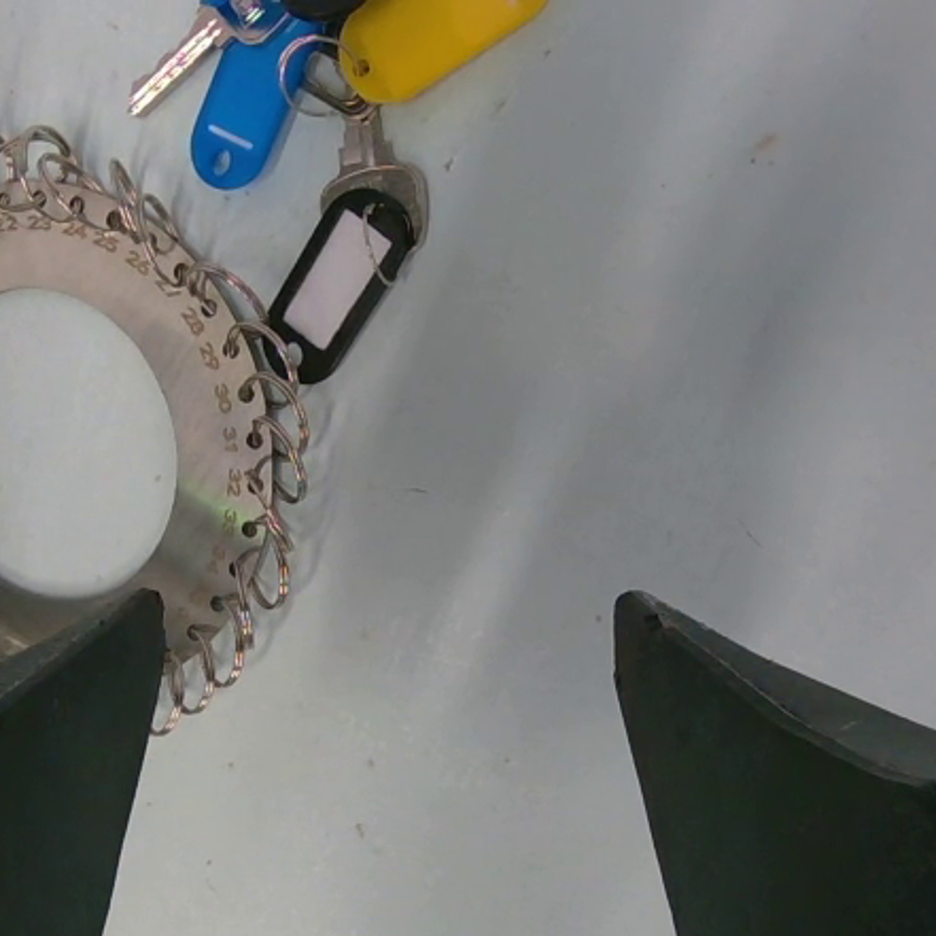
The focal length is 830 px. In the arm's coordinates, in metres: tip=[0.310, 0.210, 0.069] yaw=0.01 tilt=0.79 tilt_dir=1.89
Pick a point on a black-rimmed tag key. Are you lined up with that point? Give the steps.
Black-rimmed tag key: at (374, 206)
Going straight down, the gripper lands at: (452, 555)
Offset right in the picture ≈ -0.015 m
Offset up in the picture ≈ 0.079 m
Picture right, in the arm's axes = (cos(yaw), sin(yaw)) = (cos(0.01), sin(0.01)) = (1.000, 0.010)
Picture up, in the arm's axes = (-sin(yaw), cos(yaw)) = (-0.010, 1.000)
Move = offset right * picture right + offset up * picture up = -0.015 * (1.000, 0.010) + 0.079 * (-0.010, 1.000) = (-0.016, 0.079) m
Target = tip + move = (0.310, 0.210) + (-0.016, 0.079) = (0.294, 0.289) m
Distance to move = sqrt((-0.016)^2 + 0.079^2) = 0.081 m
Lined up (within 0.02 m)? 0.081 >= 0.02, so no
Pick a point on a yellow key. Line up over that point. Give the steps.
Yellow key: at (397, 43)
Going straight down, the gripper lands at: (452, 555)
Offset right in the picture ≈ -0.009 m
Offset up in the picture ≈ 0.112 m
Picture right, in the arm's axes = (cos(yaw), sin(yaw)) = (cos(0.01), sin(0.01)) = (1.000, 0.010)
Picture up, in the arm's axes = (-sin(yaw), cos(yaw)) = (-0.010, 1.000)
Move = offset right * picture right + offset up * picture up = -0.009 * (1.000, 0.010) + 0.112 * (-0.010, 1.000) = (-0.010, 0.112) m
Target = tip + move = (0.310, 0.210) + (-0.010, 0.112) = (0.300, 0.322) m
Distance to move = sqrt((-0.010)^2 + 0.112^2) = 0.112 m
Already lined up (within 0.02 m)? 0.112 >= 0.02, so no
